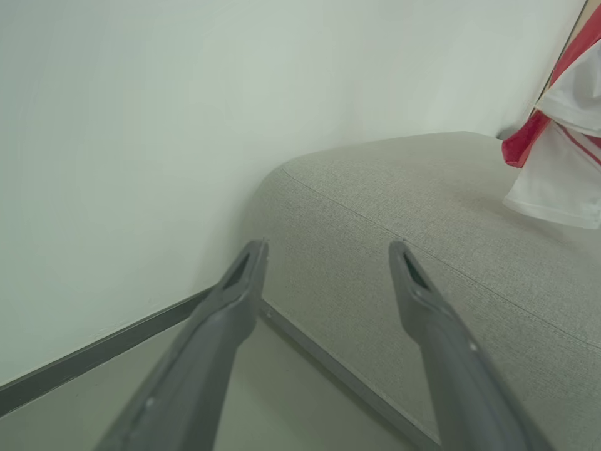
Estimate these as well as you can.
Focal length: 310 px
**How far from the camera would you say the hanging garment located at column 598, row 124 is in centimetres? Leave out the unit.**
28.3

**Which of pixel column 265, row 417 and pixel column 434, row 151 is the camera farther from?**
pixel column 434, row 151

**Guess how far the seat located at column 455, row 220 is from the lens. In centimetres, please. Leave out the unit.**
37.5

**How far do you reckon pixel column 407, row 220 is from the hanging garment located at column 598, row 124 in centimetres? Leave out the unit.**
22.3

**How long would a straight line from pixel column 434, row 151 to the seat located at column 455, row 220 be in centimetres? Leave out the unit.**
30.7

